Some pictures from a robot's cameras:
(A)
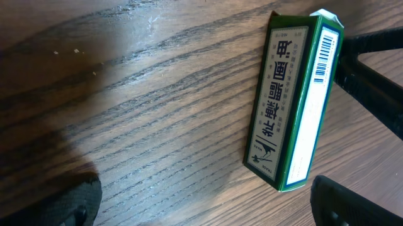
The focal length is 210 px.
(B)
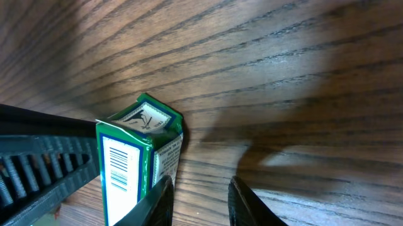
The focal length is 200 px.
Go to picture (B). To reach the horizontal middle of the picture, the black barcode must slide right.
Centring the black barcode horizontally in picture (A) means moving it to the left.
